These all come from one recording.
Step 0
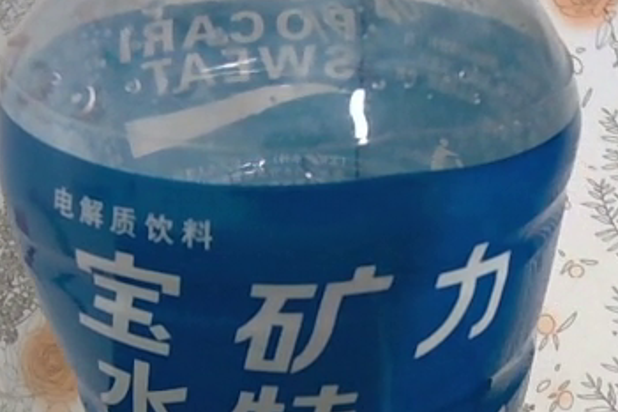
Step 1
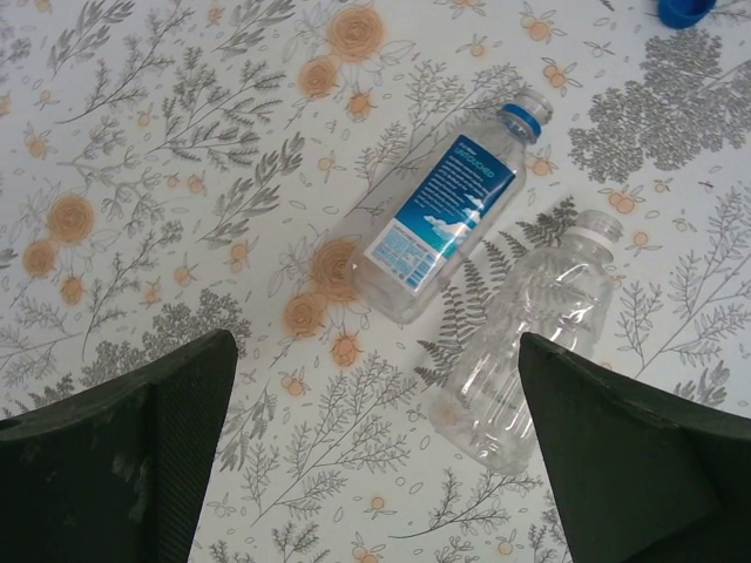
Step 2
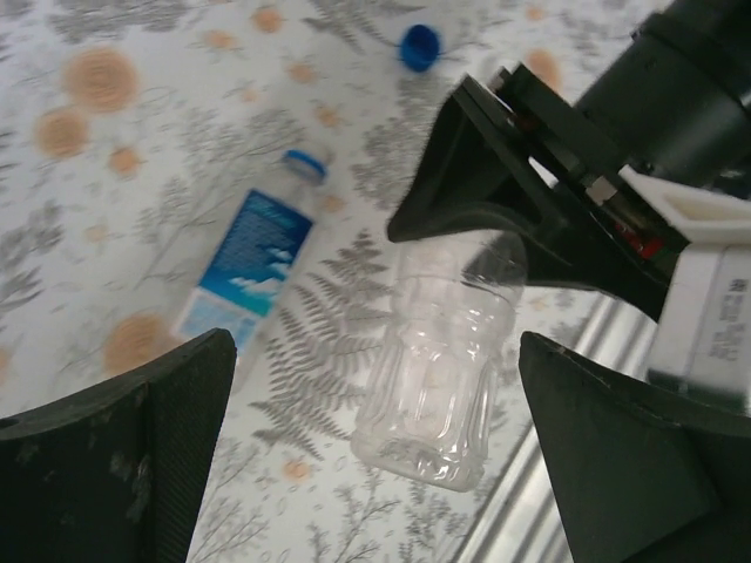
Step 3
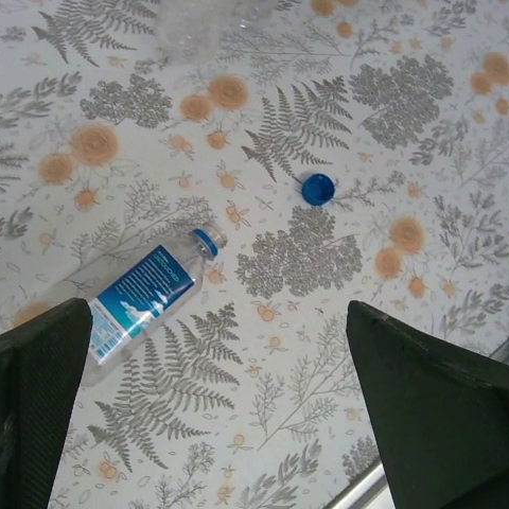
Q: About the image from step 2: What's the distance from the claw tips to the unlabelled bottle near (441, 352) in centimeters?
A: 6.3 centimetres.
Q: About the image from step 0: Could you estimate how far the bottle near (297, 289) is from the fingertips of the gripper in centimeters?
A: 9.5 centimetres.
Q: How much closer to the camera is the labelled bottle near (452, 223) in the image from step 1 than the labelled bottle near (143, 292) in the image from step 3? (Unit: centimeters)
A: 4.3 centimetres.
